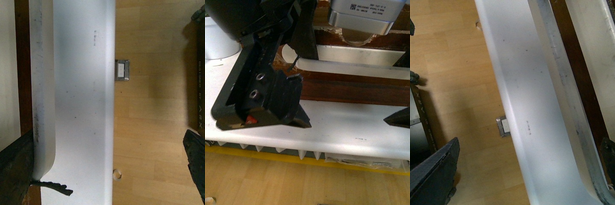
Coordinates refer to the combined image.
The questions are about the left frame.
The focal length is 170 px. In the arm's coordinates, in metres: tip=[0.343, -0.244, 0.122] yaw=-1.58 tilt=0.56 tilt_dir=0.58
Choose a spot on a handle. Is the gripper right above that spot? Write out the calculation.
Handle: pixel (42, 85)
Where the gripper would land: (147, 99)
Error right in the image ~ -0.028 m
Error up in the image ~ 0.029 m
Image right, in the arm's axes = (cos(yaw), sin(yaw)) = (cos(-1.58), sin(-1.58)) = (-0.009, -1.000)
Image up, in the arm's axes = (-sin(yaw), cos(yaw)) = (1.000, -0.009)
Move = error right * image right + error up * image up = -0.028 * (-0.009, -1.000) + 0.029 * (1.000, -0.009) = (0.029, 0.028) m
Goal = tip + move = (0.343, -0.244) + (0.029, 0.028) = (0.372, -0.216) m
Distance to move = sqrt(0.029**2 + 0.028**2) = 0.040 m
Lined up (within 0.02 m)? 0.040 >= 0.02, so no
